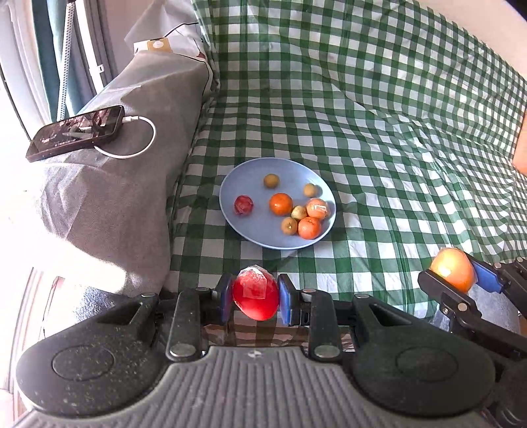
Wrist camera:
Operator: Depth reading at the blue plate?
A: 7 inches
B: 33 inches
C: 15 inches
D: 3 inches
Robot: C
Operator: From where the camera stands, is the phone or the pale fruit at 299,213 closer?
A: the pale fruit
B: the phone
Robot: B
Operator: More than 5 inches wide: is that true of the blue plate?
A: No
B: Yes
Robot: B
